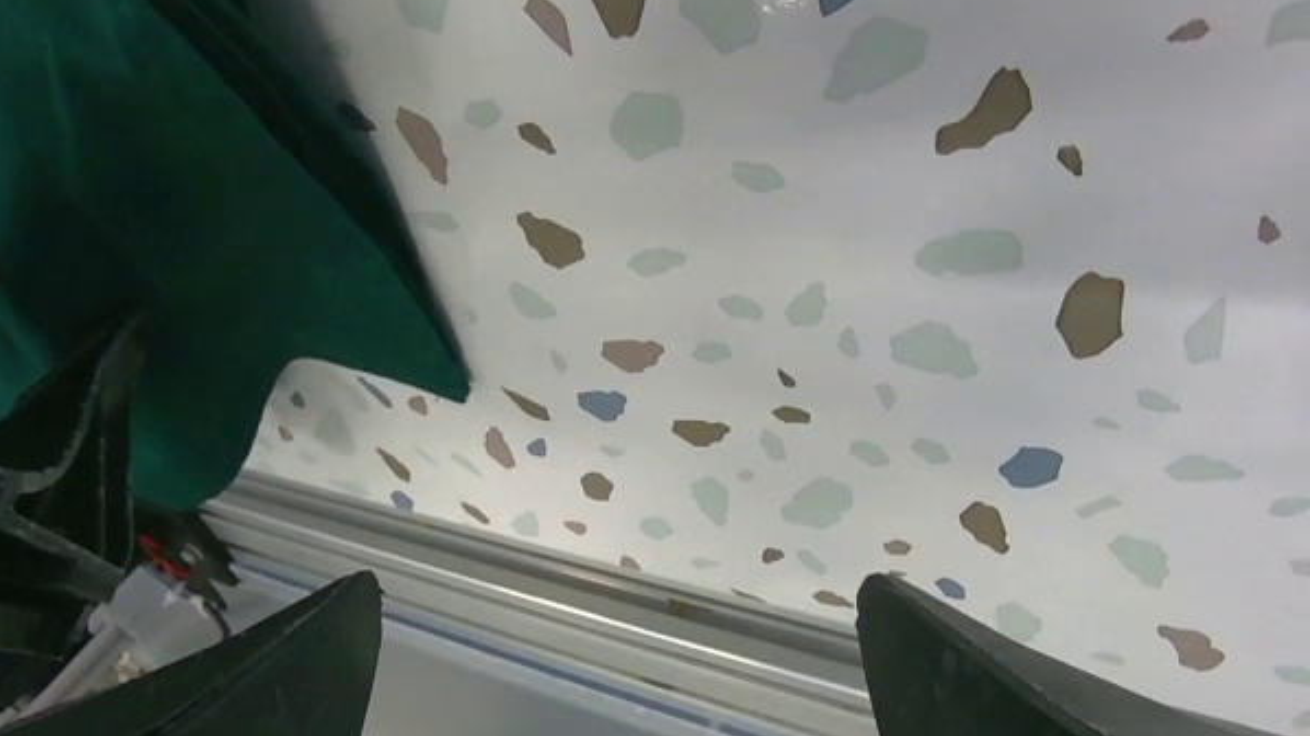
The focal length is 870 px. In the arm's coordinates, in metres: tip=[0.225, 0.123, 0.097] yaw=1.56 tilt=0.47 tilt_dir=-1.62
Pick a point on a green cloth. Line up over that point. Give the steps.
Green cloth: at (110, 134)
Spot straight below the gripper: (796, 298)
Error right in the image ≈ -0.181 m
Error up in the image ≈ 0.015 m
Image right, in the arm's axes = (cos(yaw), sin(yaw)) = (cos(1.56), sin(1.56)) = (0.011, 1.000)
Image up, in the arm's axes = (-sin(yaw), cos(yaw)) = (-1.000, 0.011)
Move = error right · image right + error up · image up = -0.181 · (0.011, 1.000) + 0.015 · (-1.000, 0.011) = (-0.017, -0.181) m
New position = tip + move = (0.225, 0.123) + (-0.017, -0.181) = (0.208, -0.058) m
Length of the move = √((-0.017)² + (-0.181)²) = 0.182 m
Already lined up (within 0.02 m)? 0.182 ≥ 0.02, so no
